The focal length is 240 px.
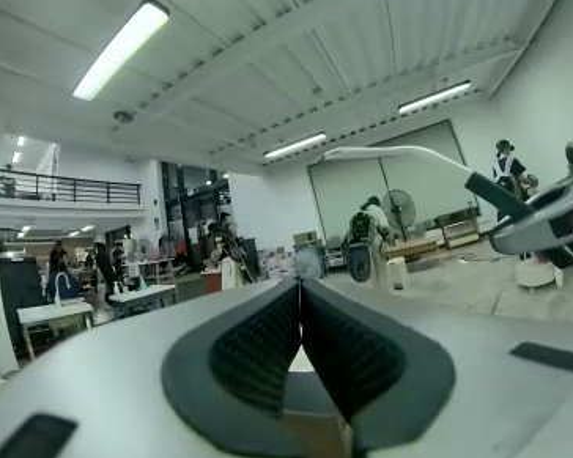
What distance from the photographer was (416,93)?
3.34 meters

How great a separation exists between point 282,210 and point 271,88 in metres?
3.35

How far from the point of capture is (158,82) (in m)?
1.99

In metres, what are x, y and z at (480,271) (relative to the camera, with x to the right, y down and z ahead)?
(2.569, 0.719, 2.737)

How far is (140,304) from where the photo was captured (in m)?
2.59

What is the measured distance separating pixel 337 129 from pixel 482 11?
3.25 metres

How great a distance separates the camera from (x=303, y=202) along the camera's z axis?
17.910ft

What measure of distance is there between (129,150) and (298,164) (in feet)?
11.60

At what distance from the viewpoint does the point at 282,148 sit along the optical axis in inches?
155.98

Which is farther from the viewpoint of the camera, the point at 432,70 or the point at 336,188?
the point at 336,188

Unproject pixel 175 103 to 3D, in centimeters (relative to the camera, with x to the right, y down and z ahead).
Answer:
(-120.9, -127.1, 215.5)

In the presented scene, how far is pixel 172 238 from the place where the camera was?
6793 millimetres

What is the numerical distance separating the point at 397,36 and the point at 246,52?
1.69 metres

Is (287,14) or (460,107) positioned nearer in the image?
(287,14)

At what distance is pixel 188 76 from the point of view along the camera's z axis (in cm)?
196.4

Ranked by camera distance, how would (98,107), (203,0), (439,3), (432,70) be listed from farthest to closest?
(432,70) → (98,107) → (439,3) → (203,0)

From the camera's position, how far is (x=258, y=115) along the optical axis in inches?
128.09

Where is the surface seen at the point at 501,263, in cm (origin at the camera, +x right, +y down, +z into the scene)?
(288.5, 65.6, 265.1)

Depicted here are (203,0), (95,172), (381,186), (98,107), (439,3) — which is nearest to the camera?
(203,0)

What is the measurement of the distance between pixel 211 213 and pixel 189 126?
354.9cm

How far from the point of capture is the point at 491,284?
227.4 cm

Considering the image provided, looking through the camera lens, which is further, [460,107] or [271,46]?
[460,107]

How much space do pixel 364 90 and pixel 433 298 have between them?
2.98 metres
